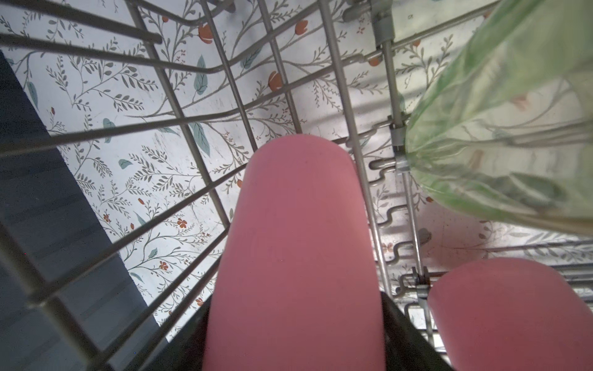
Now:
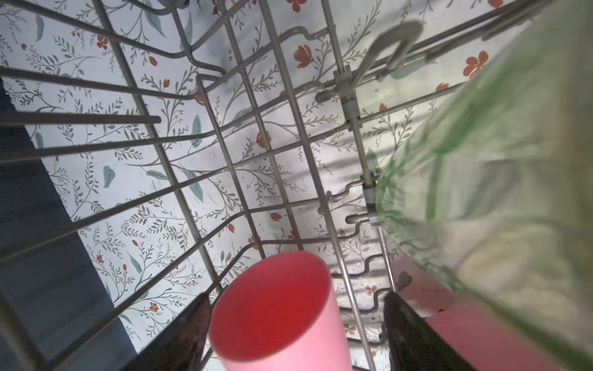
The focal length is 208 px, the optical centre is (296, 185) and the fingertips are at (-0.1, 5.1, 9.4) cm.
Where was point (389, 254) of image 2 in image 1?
[413, 204]
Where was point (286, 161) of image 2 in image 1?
[301, 107]
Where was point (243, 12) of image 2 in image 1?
out of view
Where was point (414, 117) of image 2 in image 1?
[452, 49]
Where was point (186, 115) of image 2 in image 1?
[188, 56]
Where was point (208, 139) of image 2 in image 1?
[215, 81]
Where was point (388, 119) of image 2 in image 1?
[421, 53]
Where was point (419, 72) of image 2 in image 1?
out of view
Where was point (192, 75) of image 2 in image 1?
[194, 5]
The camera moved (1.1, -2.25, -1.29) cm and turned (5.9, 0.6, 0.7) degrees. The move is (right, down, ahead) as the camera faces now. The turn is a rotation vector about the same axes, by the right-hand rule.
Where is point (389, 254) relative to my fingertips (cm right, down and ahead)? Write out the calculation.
Same point in image 1: (413, 204)
Lens distortion: small, but non-square pixels can throw off triangulation
Estimated depth: about 19.5 cm
Right of the camera: about 8.7 cm
Down from the camera: about 6.0 cm
Offset = (right, down, depth) - fingertips = (8.7, 6.0, 19.5) - (-0.1, 5.1, 9.4) = (8.8, 0.9, 10.1) cm
If I closed now, would that point be between the fingertips? no
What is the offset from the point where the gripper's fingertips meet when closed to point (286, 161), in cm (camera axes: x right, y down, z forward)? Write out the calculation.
Same point in image 1: (301, 107)
Lens distortion: small, but non-square pixels can throw off triangulation
Estimated depth: about 19.9 cm
Right of the camera = (x - centre x) * depth / focal length = (286 - 296) * 19.9 / 208 = -1.0 cm
Down from the camera = (y - centre y) * depth / focal length = (161 - 185) * 19.9 / 208 = -2.3 cm
Offset = (right, down, depth) - fingertips = (-1.0, -2.3, 19.9) - (-0.1, 5.1, 9.4) = (-0.9, -7.4, 10.5) cm
If I closed now, would that point be between the fingertips? no
